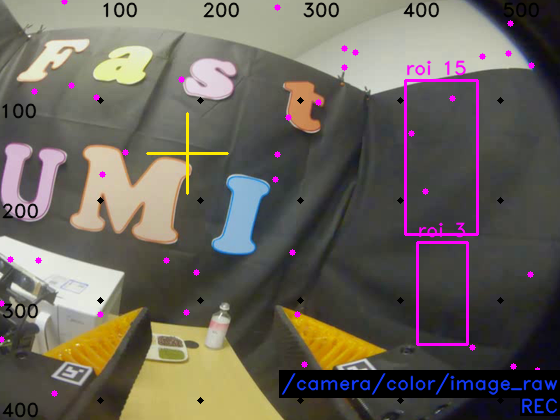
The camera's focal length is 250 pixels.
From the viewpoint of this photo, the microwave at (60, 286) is 31.2 centimetres away.
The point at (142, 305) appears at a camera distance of 67.2 centimetres.
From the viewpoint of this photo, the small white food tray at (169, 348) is 55.9 centimetres away.
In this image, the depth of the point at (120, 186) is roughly 64.4 centimetres.
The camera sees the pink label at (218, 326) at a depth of 65.0 centimetres.
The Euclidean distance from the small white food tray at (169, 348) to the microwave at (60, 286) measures 40.7 centimetres.
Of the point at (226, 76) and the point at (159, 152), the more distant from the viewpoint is the point at (226, 76).
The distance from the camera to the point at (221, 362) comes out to 58.9 centimetres.
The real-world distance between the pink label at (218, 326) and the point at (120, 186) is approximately 60.1 centimetres.
